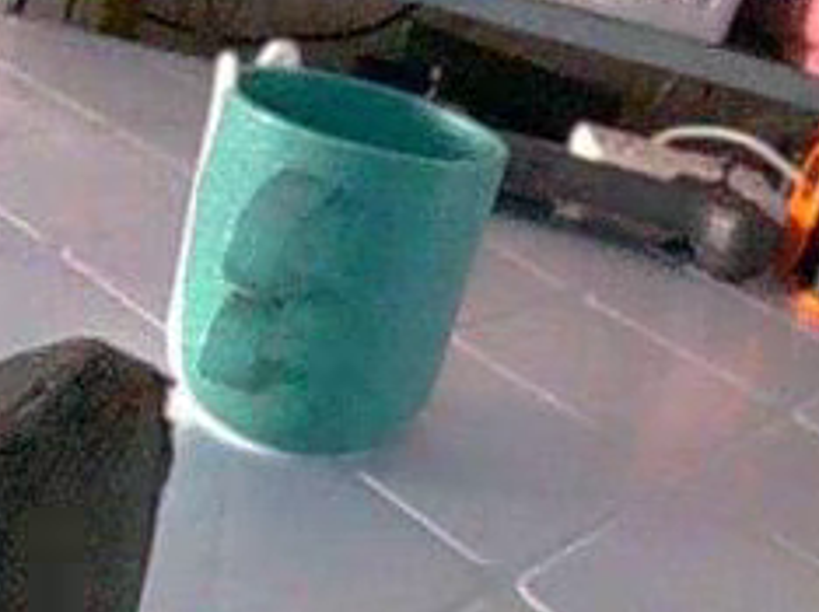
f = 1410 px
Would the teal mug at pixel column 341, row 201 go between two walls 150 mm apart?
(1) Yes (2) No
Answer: 1
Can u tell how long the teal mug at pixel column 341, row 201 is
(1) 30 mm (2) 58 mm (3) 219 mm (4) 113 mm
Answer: 4
